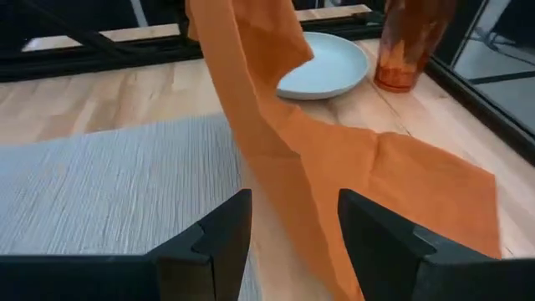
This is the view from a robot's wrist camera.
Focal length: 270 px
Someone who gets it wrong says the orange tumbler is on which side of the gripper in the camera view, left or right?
Left

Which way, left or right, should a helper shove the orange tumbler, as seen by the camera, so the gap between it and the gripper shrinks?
Left

